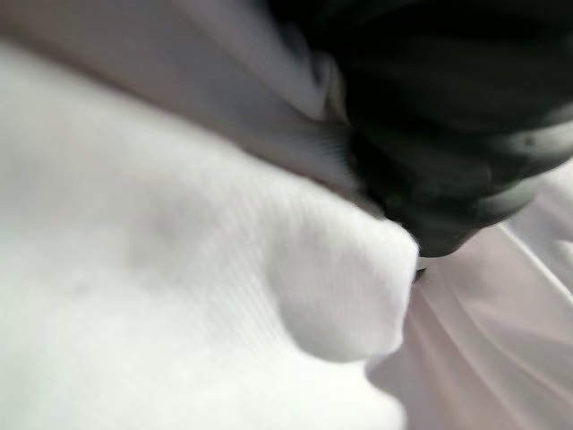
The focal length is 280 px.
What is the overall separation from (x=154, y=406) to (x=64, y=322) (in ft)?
0.10

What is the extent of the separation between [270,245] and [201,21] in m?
0.05

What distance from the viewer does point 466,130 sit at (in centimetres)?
5.2

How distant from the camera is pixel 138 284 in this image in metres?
0.07

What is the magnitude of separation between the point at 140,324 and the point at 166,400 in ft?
0.07

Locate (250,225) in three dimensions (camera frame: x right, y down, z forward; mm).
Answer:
(-12, -3, 68)

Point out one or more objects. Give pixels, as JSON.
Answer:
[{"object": "dark ribbed cover", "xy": [448, 116]}]

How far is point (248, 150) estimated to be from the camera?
6.7cm

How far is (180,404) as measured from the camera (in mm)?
80

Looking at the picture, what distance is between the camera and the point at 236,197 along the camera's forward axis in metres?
0.07

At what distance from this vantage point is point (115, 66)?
55 mm

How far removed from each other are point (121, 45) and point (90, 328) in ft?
0.21

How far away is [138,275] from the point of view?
0.237 ft

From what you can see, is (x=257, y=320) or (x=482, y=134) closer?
(x=482, y=134)

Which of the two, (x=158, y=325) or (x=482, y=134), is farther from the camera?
(x=158, y=325)

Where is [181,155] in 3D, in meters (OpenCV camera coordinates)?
(-0.025, -0.018, 0.061)

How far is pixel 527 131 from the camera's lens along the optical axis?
0.05 meters
